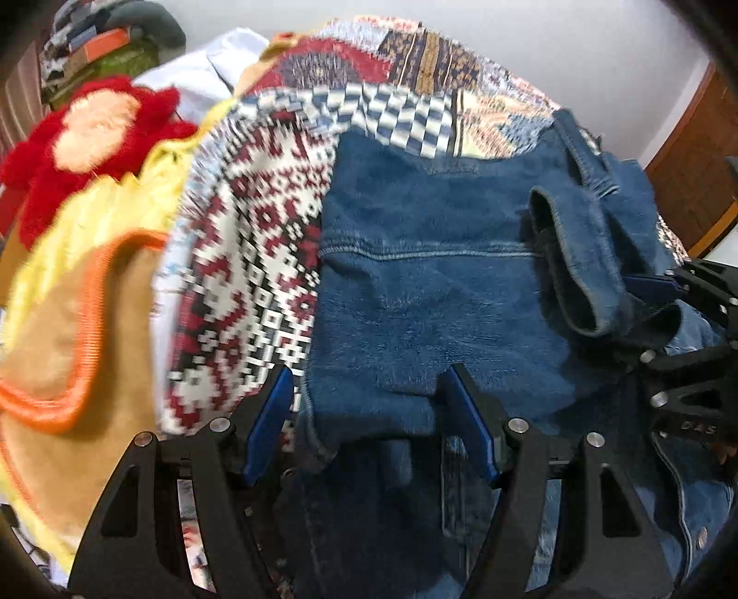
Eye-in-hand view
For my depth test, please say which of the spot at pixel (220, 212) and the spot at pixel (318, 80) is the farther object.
spot at pixel (318, 80)
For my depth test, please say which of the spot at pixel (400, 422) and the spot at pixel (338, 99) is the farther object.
spot at pixel (338, 99)
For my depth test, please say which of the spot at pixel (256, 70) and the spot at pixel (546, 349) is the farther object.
spot at pixel (256, 70)
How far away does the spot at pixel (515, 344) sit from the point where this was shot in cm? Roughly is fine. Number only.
14
